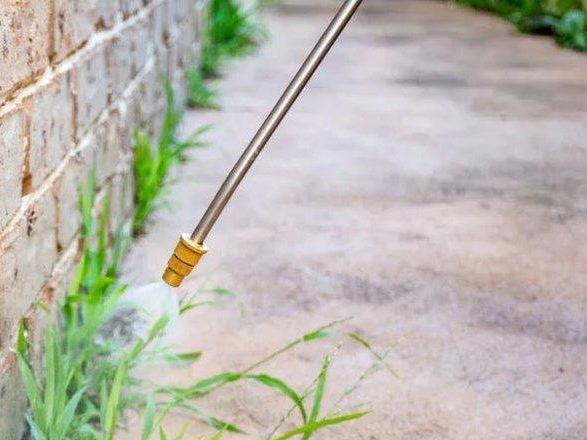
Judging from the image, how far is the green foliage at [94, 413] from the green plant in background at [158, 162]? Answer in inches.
Approximately 26.9 in.
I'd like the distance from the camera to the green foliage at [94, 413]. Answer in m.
Around 1.135 m.
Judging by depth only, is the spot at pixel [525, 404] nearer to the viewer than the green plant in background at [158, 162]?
yes
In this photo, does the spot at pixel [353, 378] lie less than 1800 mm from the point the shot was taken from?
yes
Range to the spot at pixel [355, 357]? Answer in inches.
Looks like 52.9 in.
